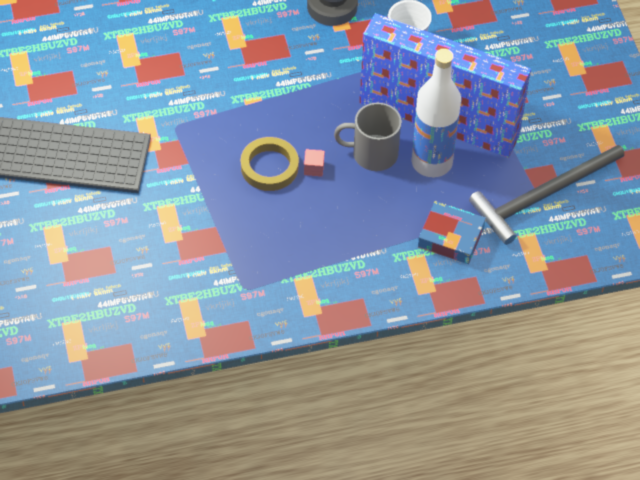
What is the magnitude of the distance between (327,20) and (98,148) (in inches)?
20.60

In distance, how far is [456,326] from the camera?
13.215 ft

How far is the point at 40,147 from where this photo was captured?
3481 millimetres

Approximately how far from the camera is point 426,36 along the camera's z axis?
3.408 m

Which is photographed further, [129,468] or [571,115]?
[129,468]

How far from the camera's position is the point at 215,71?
3.611 m

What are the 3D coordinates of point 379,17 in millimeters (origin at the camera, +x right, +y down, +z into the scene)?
(107, -401, 3430)

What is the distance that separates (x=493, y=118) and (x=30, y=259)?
86.6 cm

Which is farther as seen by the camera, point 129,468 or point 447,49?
point 129,468

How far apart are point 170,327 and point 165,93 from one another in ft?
1.694

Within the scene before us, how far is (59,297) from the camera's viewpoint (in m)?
3.320

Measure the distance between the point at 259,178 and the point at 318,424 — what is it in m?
0.671

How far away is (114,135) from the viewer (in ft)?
11.493

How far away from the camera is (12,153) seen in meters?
3.473

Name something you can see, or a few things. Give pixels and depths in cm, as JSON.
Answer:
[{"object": "cube", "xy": [314, 163], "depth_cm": 345.1}]

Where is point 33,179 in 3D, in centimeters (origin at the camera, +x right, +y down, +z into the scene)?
(-51.9, -11.0, 345.0)

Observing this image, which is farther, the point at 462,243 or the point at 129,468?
the point at 129,468

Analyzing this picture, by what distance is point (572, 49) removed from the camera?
144.05 inches
